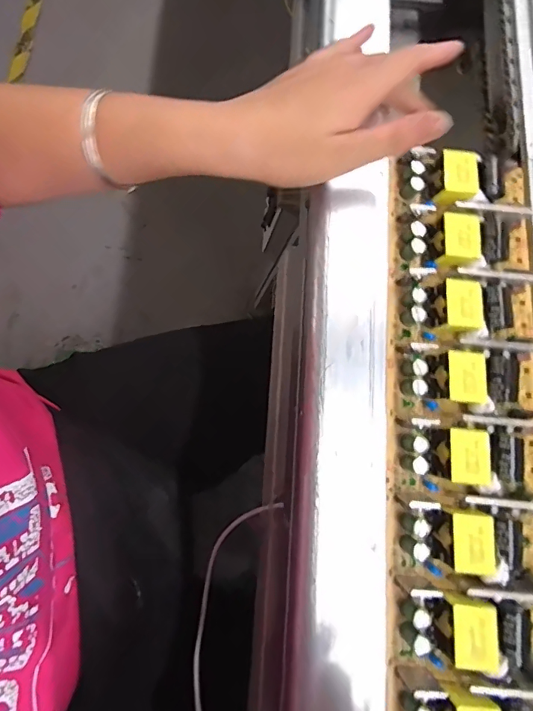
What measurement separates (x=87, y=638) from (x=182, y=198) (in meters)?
0.930

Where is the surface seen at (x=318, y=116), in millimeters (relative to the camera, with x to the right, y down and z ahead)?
(27, -137, 251)

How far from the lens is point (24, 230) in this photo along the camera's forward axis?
955 mm

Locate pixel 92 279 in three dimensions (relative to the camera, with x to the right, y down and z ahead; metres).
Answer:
(-0.425, -0.191, 1.041)

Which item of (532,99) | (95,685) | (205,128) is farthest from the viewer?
(95,685)

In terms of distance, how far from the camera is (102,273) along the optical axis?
1.049 metres

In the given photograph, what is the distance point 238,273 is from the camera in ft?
4.088

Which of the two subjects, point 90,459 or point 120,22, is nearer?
point 90,459

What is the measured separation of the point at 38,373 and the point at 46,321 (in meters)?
0.595

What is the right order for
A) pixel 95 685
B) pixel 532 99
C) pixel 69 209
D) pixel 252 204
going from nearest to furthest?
1. pixel 532 99
2. pixel 95 685
3. pixel 69 209
4. pixel 252 204

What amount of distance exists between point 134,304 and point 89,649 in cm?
90.0

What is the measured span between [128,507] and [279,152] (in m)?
0.353

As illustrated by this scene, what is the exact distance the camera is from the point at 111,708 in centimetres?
42.9

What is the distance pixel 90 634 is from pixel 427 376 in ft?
1.136

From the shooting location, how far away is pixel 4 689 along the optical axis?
25.0 cm

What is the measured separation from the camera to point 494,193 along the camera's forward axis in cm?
31.7

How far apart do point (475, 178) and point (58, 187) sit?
0.295 m

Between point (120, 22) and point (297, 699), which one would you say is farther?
point (120, 22)

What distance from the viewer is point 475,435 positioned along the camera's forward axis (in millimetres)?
290

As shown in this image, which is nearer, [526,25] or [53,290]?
[526,25]

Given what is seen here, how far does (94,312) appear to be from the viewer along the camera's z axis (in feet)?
3.548

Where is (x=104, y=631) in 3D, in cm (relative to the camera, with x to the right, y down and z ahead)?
(-14.2, 22.8, 40.8)

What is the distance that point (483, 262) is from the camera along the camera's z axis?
308mm
